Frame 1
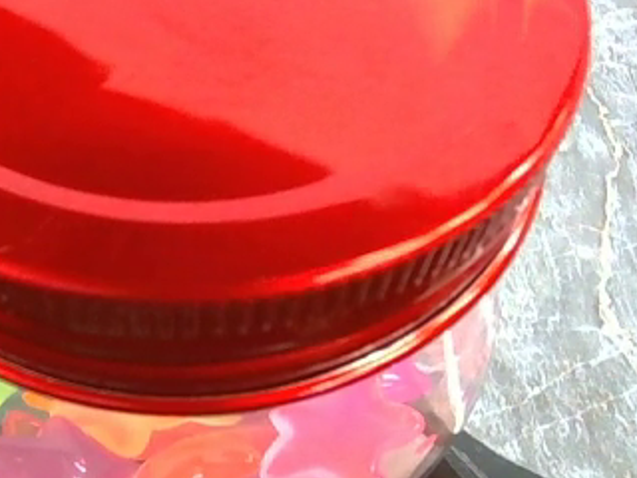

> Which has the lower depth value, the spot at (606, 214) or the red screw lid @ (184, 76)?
The red screw lid @ (184, 76).
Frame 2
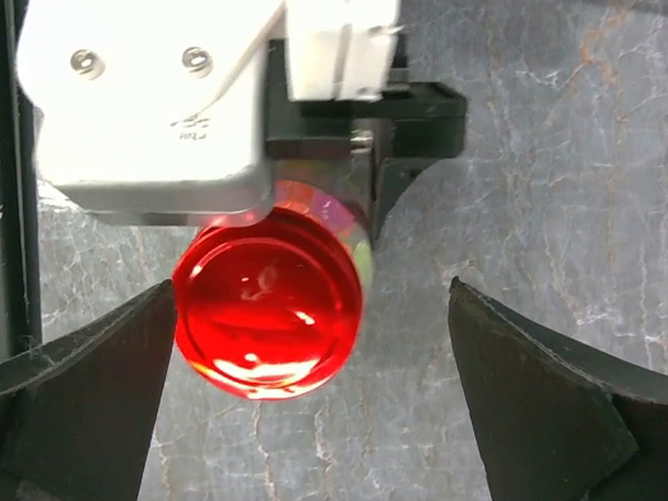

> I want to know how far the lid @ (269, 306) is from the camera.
Around 158 mm.
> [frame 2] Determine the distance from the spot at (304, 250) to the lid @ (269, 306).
Around 22 mm.
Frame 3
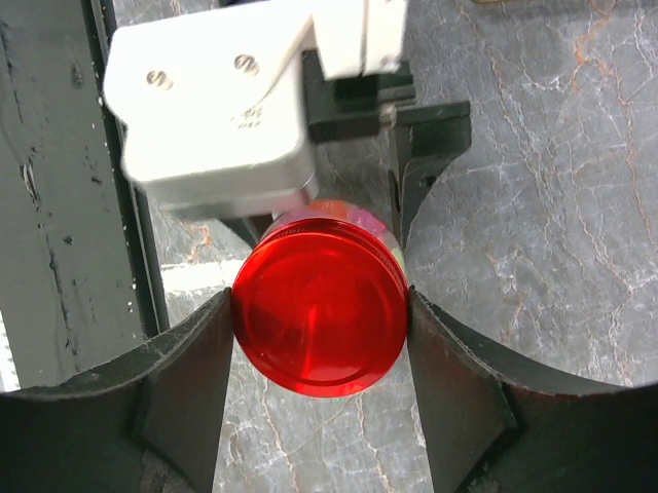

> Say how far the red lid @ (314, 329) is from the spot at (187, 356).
Around 55 mm.
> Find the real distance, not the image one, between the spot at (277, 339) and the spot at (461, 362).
Around 74 mm.
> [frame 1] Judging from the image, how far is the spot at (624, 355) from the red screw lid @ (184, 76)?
Around 170 mm.
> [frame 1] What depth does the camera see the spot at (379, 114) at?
Around 53 mm.
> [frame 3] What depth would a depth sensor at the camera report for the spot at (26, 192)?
Around 293 mm.
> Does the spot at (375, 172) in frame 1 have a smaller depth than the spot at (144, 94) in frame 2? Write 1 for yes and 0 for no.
1
